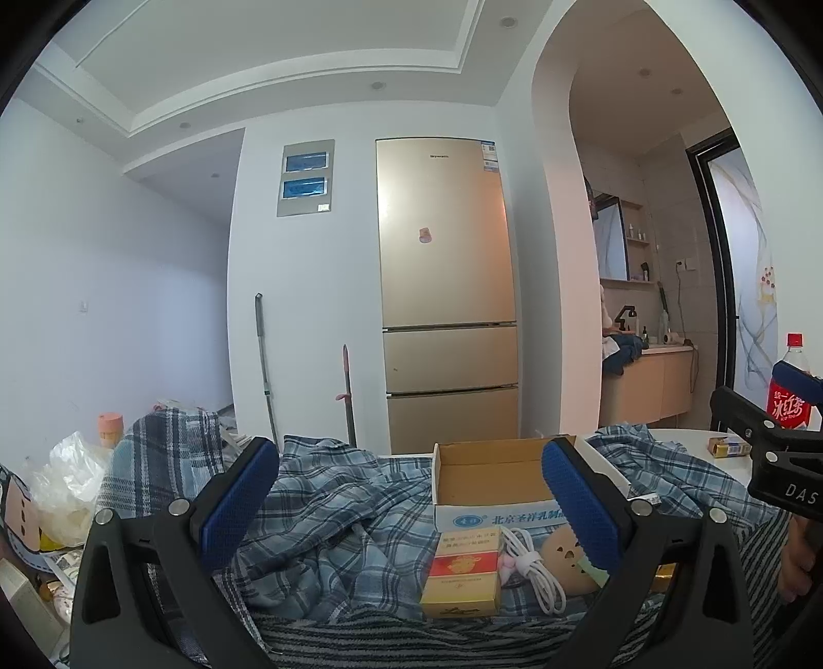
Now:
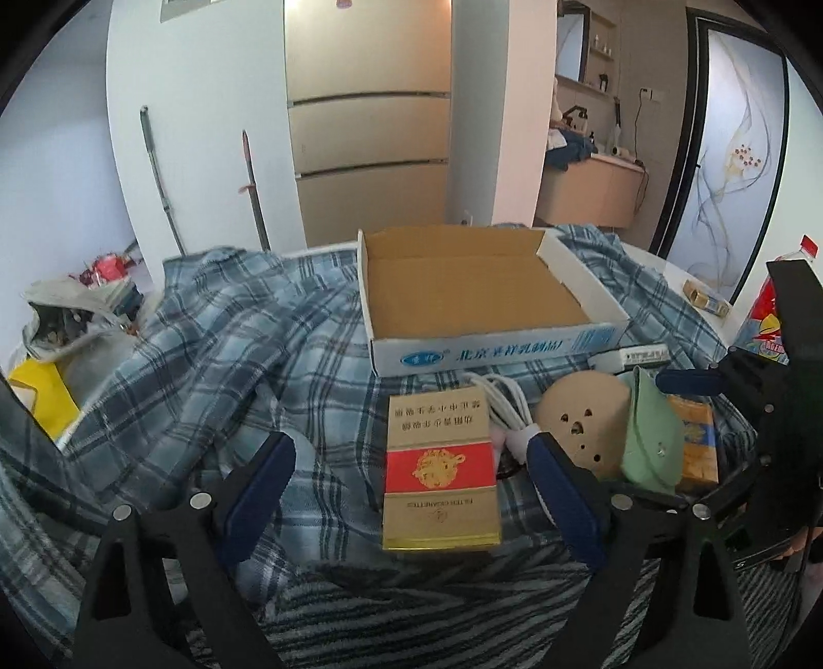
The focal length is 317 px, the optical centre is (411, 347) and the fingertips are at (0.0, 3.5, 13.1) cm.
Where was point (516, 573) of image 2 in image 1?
[507, 629]
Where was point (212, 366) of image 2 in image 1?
[321, 508]
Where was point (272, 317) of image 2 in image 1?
[367, 492]
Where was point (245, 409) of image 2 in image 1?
[341, 538]
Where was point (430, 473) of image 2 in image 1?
[457, 566]
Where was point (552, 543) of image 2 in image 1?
[540, 621]
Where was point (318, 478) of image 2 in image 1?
[386, 571]
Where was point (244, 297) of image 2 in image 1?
[348, 475]
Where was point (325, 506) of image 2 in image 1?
[386, 589]
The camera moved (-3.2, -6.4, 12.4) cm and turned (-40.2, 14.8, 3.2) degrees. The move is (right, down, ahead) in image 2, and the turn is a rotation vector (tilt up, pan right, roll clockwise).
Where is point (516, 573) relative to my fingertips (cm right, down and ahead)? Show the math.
Match in image 1: (507, 629)
Lens distortion: too large to triangulate
Depth: about 12.2 cm
Right of the camera: about 5.2 cm
Down from the camera: about 11.3 cm
Offset = (right, down, depth) - fingertips = (5.2, 11.3, 12.2) - (0.0, 3.5, 13.1) = (5.2, 7.8, -0.9) cm
If I closed now, would that point be between the fingertips? no
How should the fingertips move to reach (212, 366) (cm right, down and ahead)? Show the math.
Match in image 1: (321, 508)
Lens distortion: too large to triangulate
Depth: about 21.7 cm
Right of the camera: about -15.9 cm
Down from the camera: about 1.5 cm
Offset = (right, down, depth) - fingertips = (-15.9, 1.5, 21.7) - (0.0, 3.5, 13.1) = (-15.9, -2.0, 8.6) cm
If I closed now, would that point be between the fingertips? no
